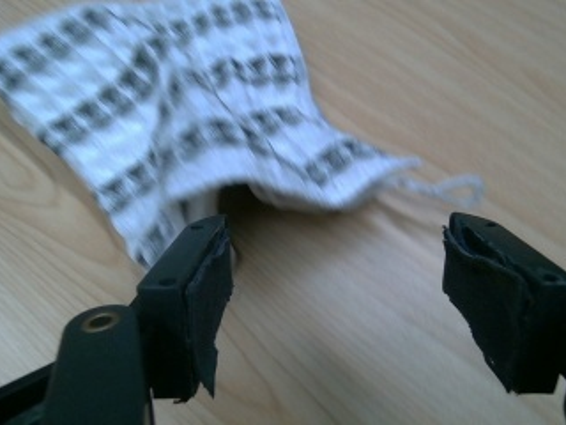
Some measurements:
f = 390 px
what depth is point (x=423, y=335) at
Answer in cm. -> approx. 14.2 centimeters
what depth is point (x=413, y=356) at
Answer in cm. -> approx. 13.8 centimeters
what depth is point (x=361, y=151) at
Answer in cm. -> approx. 14.6 centimeters
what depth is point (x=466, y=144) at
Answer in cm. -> approx. 19.3 centimeters
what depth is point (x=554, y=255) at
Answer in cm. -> approx. 16.4 centimeters
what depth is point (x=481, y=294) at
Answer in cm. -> approx. 8.0 centimeters
